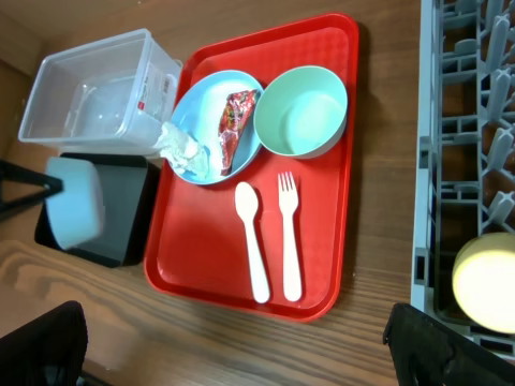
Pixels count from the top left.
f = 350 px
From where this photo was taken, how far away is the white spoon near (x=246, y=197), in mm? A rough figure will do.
472

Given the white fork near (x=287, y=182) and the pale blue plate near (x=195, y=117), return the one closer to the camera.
white fork

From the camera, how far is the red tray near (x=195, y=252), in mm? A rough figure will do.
504

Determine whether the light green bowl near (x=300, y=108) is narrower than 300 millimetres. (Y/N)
Y

